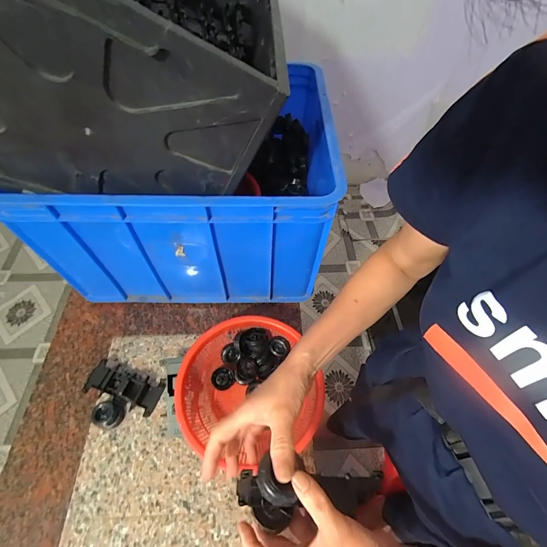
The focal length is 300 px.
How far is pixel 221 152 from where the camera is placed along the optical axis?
0.430 m

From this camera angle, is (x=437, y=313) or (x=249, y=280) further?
(x=249, y=280)

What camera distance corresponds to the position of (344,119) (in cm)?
147.0

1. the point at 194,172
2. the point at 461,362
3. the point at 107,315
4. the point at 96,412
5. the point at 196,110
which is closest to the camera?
the point at 461,362

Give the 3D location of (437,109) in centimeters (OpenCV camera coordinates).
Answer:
(71.8, -71.8, 130.0)

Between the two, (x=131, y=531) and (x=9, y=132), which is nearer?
(x=9, y=132)

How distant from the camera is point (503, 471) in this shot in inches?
8.72

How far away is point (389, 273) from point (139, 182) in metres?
0.402

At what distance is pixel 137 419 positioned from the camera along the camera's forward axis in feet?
1.970

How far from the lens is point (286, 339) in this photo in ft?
2.078

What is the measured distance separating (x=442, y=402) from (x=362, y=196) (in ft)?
5.477

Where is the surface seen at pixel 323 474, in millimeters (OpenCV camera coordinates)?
(179, 716, 1058)

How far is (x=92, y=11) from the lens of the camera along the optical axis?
29.3 cm

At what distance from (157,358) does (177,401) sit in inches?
6.09

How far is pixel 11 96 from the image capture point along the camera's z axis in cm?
35.4

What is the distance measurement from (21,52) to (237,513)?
0.726m

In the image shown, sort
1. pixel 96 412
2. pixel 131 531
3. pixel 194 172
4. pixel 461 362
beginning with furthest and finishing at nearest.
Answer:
pixel 96 412 > pixel 131 531 > pixel 194 172 > pixel 461 362

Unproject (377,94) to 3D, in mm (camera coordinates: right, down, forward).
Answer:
(504, -870, 1442)

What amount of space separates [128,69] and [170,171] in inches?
5.58

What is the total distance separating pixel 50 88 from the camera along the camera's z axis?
1.143 ft

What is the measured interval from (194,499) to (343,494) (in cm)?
71.2

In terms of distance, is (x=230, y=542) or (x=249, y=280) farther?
(x=249, y=280)

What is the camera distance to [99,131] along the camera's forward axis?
39.2cm
